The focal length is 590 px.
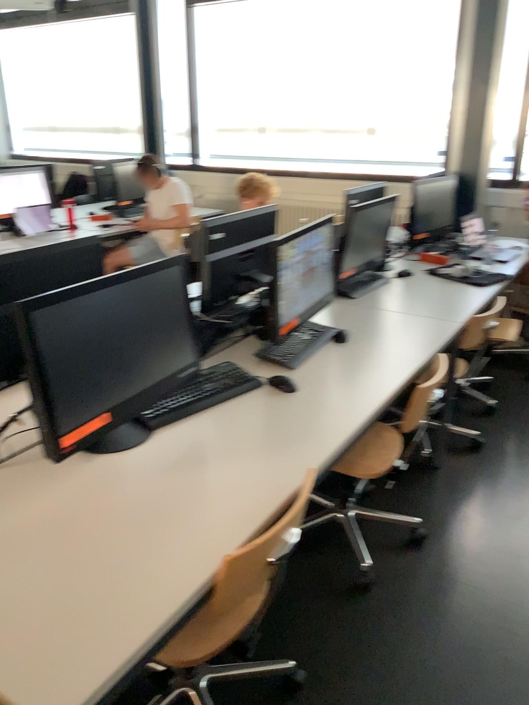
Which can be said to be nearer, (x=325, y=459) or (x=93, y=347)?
(x=93, y=347)

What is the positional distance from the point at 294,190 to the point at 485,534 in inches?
79.4

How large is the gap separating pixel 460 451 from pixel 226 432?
166 centimetres

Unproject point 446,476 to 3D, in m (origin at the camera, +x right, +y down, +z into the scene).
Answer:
(0.85, 0.61, 2.73)

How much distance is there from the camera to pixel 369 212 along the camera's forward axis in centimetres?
282

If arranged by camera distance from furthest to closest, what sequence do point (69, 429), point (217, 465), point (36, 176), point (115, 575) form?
point (36, 176), point (217, 465), point (69, 429), point (115, 575)

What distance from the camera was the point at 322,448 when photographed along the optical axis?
1.59m

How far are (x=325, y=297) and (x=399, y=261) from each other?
1.26m

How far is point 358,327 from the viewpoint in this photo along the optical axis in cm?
250

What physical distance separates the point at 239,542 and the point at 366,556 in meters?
1.08

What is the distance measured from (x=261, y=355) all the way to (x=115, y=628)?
128cm

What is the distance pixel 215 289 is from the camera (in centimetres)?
258

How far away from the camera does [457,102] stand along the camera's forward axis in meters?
4.38

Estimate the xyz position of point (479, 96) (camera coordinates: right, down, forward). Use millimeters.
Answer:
(1578, -1816, 4285)

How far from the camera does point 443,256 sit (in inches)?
142

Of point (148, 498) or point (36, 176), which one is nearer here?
point (148, 498)

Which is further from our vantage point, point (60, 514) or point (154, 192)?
point (154, 192)

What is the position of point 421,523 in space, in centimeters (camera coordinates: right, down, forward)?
(64, 73, 239)

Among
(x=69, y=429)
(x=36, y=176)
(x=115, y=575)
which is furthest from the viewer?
(x=36, y=176)

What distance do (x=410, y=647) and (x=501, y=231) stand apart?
11.5 feet

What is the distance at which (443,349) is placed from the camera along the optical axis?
7.47ft

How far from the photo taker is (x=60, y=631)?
1.02m

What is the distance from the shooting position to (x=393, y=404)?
187 cm
